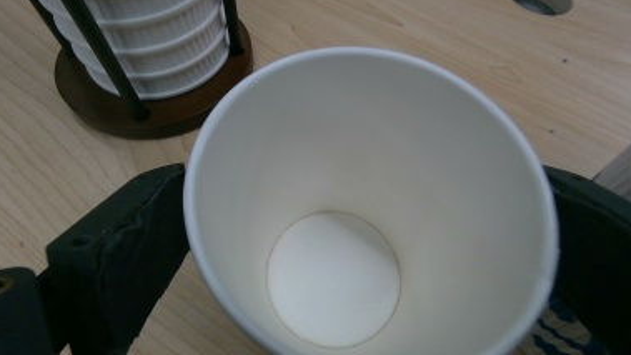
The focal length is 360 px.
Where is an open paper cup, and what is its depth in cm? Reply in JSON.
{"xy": [375, 205], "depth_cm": 12.6}
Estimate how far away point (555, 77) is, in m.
0.229
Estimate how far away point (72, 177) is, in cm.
17.3
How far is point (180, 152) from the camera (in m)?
0.184
